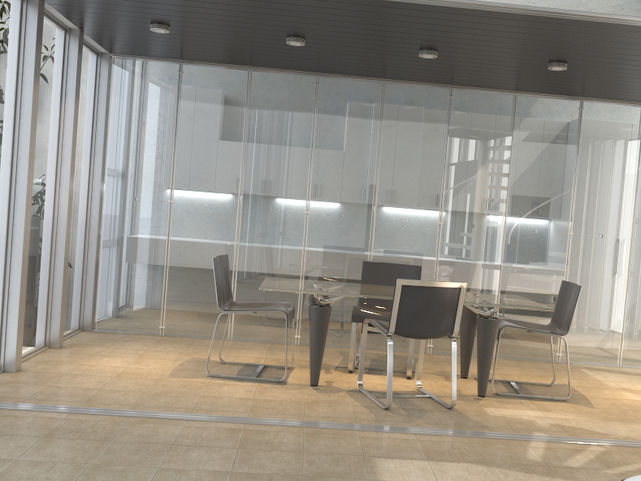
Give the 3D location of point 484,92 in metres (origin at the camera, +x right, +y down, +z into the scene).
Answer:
(1.64, -1.48, 7.14)

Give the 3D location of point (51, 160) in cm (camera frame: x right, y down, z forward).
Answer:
(-221, -66, 605)

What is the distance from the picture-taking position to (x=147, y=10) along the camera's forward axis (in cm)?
531

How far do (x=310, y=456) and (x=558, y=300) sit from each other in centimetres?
306

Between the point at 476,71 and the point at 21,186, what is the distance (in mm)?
3849

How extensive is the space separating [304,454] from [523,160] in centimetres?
436

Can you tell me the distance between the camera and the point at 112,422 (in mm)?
4297

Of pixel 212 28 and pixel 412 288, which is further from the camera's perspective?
pixel 212 28

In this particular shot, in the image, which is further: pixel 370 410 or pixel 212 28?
pixel 212 28

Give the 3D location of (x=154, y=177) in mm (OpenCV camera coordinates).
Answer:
(-1613, -614, 7110)

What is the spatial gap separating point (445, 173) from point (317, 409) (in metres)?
3.17

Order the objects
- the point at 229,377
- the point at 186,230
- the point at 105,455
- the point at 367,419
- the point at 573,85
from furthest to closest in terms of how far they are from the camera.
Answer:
the point at 186,230 > the point at 573,85 > the point at 229,377 > the point at 367,419 > the point at 105,455

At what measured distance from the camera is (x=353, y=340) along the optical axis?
19.9ft

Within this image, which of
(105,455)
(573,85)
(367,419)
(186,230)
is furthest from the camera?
(186,230)

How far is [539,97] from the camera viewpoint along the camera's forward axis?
717cm

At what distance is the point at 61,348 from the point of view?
20.5ft

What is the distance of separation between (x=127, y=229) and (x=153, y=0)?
107 inches

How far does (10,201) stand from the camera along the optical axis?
5271 millimetres

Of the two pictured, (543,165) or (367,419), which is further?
(543,165)

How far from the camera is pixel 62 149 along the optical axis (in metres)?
6.18

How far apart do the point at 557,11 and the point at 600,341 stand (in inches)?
159

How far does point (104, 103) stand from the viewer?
7073mm

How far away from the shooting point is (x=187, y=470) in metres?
3.62
